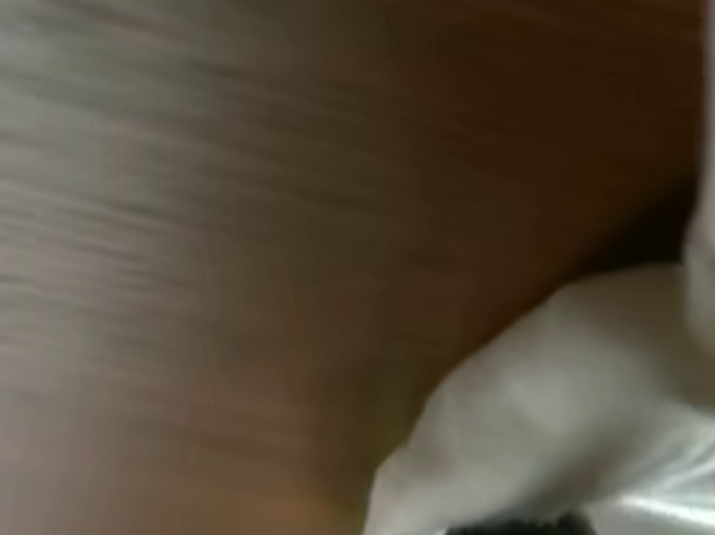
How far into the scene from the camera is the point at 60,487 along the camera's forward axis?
140 millimetres

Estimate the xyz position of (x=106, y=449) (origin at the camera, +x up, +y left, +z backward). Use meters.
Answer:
(-0.024, 0.033, -0.123)

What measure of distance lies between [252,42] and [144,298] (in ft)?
0.125

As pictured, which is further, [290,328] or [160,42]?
[290,328]

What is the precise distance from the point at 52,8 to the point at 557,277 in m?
0.043

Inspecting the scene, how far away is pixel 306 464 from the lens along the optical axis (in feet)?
0.380

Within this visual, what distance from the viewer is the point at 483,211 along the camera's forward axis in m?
0.066

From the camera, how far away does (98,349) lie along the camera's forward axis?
98 millimetres

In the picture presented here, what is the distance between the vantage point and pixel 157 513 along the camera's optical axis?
144mm

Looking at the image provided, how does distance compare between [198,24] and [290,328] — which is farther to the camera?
[290,328]

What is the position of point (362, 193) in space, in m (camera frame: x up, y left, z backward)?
(0.006, -0.001, -0.066)

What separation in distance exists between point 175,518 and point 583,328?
0.092 m

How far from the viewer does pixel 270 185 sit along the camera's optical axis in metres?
0.068

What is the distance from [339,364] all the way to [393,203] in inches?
1.15

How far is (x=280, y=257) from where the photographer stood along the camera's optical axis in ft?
0.252

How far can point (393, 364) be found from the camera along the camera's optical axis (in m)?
0.089

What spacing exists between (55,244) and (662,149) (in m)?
0.055

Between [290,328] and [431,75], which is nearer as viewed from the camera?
[431,75]

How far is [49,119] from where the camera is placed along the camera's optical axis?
0.219 ft

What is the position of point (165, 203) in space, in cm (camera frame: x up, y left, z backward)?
(0.5, 1.5, -7.2)
